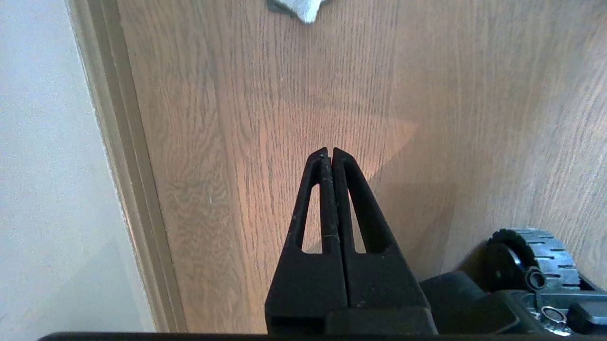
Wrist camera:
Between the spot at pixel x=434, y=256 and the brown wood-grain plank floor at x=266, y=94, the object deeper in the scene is the spot at pixel x=434, y=256.
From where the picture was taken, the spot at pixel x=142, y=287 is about 49.7cm away.
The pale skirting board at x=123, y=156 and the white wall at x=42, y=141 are 11.2cm apart.
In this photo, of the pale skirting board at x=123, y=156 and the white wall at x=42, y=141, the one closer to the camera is the white wall.
